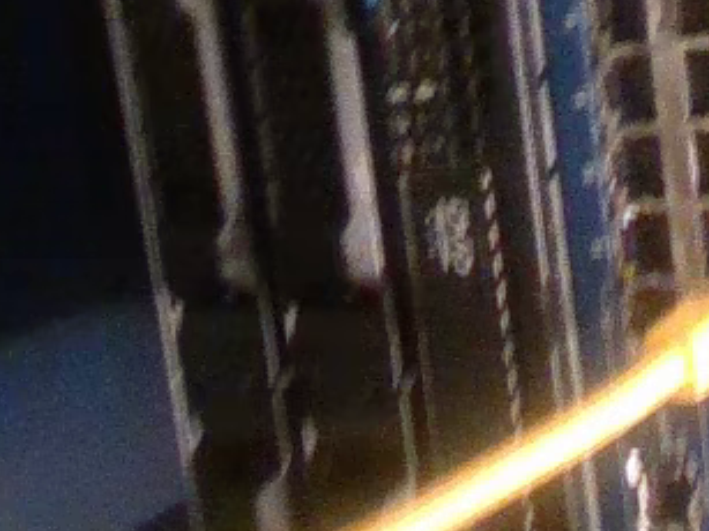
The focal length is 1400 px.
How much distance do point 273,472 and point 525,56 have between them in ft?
0.33

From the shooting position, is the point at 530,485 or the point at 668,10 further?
the point at 530,485

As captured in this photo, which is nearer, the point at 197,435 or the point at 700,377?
the point at 700,377

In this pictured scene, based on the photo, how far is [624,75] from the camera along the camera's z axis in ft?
0.82

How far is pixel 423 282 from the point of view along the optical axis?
10.38 inches

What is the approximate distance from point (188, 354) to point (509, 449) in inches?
2.78

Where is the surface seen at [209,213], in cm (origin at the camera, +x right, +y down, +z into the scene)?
(-2.9, -1.0, 27.7)

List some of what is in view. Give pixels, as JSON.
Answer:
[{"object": "cable", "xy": [435, 522]}]

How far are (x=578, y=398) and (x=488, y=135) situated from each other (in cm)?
5.3

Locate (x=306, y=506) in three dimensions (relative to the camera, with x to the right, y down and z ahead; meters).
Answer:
(-0.010, 0.049, 0.287)

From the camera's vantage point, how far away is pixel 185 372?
293mm

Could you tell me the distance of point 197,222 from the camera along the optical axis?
0.915 ft

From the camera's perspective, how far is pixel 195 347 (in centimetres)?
29.0

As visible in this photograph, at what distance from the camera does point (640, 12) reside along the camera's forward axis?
0.804 ft

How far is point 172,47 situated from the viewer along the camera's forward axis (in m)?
0.27

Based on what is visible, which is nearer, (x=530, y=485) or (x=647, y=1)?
(x=647, y=1)

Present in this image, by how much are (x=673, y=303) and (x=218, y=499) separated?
10.2 cm

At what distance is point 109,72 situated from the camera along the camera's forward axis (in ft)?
0.95
